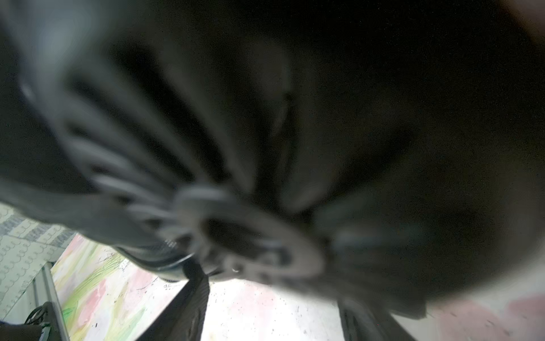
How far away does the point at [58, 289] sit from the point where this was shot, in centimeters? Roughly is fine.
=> Approx. 42 centimeters.
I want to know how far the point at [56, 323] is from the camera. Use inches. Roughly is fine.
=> Approx. 14 inches.
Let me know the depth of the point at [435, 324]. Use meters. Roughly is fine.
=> Approx. 0.13 meters.
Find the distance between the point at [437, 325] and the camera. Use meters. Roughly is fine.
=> Approx. 0.13 meters.
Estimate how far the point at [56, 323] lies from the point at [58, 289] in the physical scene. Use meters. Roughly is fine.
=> Approx. 0.10 meters.
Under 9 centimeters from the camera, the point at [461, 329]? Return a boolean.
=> False
